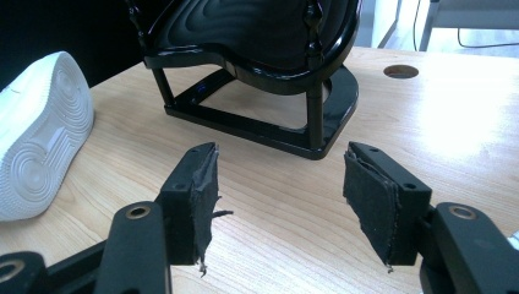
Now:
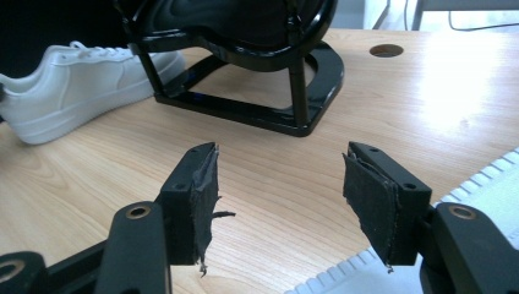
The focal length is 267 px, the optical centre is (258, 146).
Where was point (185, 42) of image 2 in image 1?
[201, 58]
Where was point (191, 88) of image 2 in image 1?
[202, 102]
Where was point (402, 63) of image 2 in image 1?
[417, 85]
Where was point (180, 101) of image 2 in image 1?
[191, 114]
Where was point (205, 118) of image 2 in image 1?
[215, 134]
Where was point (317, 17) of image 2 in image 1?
[338, 42]
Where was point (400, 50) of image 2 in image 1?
[415, 72]
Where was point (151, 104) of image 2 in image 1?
[161, 117]
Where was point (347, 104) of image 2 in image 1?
[361, 127]
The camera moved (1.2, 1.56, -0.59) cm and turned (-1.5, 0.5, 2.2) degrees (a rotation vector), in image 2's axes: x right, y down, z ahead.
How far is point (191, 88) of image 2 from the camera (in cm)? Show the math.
Same point in image 1: (202, 102)
Lens distortion: small
Without the rotation = (202, 102) rotated by (1.5, -0.5, -2.2) degrees = (198, 97)
Disparity in y = 97 - 88 = 9 px, too small to triangulate
Depth by eye ~ 43.8 cm
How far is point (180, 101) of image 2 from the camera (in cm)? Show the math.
Same point in image 1: (191, 114)
Lens distortion: small
Without the rotation = (191, 114) rotated by (1.5, -0.5, -2.2) degrees = (187, 109)
Disparity in y = 109 - 101 = 8 px, too small to triangulate
Depth by eye ~ 39.5 cm
